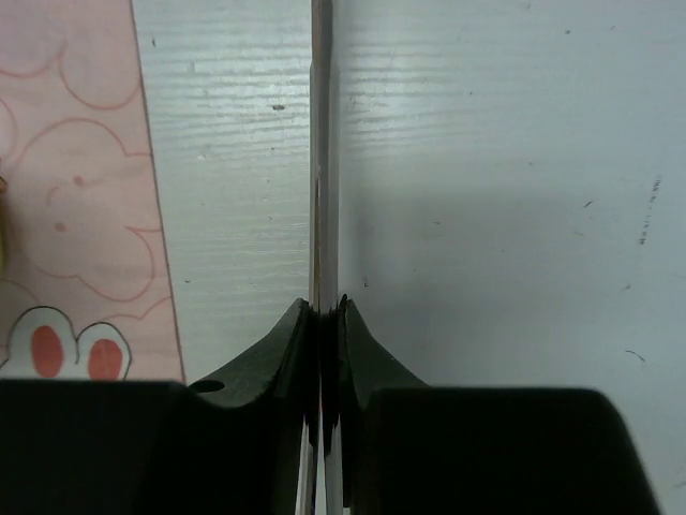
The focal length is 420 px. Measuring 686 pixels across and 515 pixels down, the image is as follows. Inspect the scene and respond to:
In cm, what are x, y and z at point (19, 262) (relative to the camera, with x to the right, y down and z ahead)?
(-13.5, -0.1, 17.4)

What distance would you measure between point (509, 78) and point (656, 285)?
9.9cm

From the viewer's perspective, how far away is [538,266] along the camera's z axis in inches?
6.46

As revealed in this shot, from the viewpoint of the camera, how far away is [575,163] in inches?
6.09

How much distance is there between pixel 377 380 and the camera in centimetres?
8.1

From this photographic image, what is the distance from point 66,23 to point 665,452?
29.6 centimetres

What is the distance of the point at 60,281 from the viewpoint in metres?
0.17

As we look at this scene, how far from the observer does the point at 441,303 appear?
170mm

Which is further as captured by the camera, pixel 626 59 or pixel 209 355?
pixel 209 355

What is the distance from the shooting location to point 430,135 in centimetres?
15.6

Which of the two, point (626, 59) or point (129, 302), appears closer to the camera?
point (626, 59)

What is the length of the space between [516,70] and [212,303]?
0.15m

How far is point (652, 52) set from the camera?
5.71 inches

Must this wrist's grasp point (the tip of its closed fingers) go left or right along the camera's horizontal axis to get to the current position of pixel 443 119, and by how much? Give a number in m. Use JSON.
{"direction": "right", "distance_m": 0.043}

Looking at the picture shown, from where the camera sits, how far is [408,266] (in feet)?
0.55

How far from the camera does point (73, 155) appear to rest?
0.532ft

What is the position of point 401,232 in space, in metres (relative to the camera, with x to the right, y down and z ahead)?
(0.023, -0.012, 0.164)

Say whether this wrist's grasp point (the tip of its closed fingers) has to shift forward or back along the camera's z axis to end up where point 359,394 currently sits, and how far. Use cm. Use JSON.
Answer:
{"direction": "back", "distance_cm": 7.9}

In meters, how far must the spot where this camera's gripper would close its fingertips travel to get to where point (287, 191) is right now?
0.05

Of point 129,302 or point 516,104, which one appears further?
point 129,302

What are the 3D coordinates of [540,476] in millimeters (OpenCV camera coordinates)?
(14, 15, 30)

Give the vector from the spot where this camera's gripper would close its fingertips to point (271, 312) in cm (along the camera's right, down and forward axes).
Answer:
(-2.3, 0.4, 2.5)

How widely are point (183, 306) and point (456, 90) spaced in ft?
0.45

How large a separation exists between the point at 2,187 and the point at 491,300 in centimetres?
20.0
